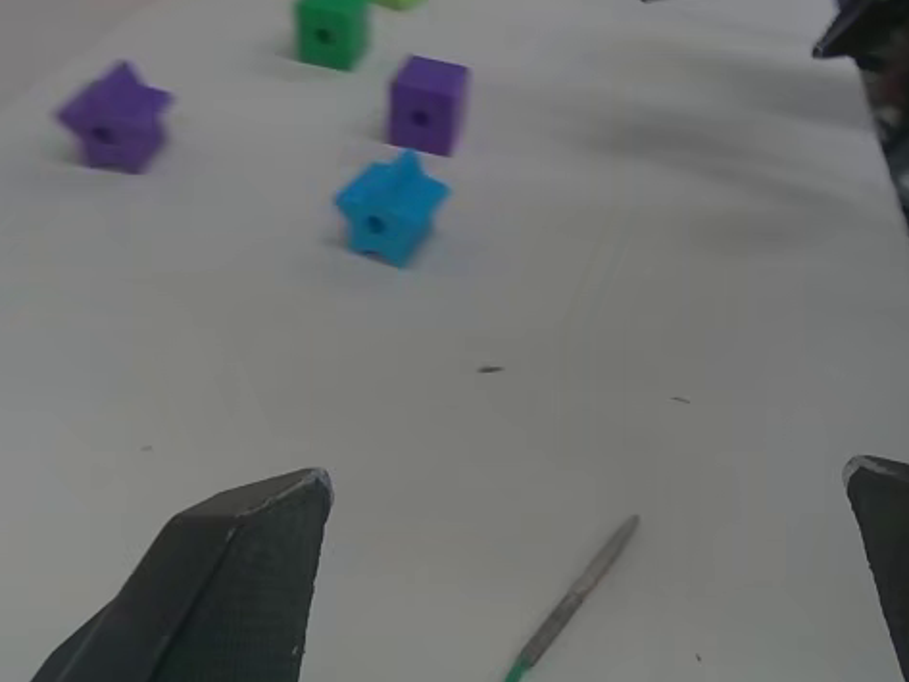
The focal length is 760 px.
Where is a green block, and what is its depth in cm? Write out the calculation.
Location: (331, 12)
Endpoints: (296, 26), (368, 26)
Size in pixels = 368 - 296 = 72 px
True size ≈ 3.4 cm
Distance = focal length · true size / size in pixels = 760 · 3.4 / 72 = 35.9 cm
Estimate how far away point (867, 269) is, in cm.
31.8
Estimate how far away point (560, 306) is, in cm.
27.0
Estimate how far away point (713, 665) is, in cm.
18.5
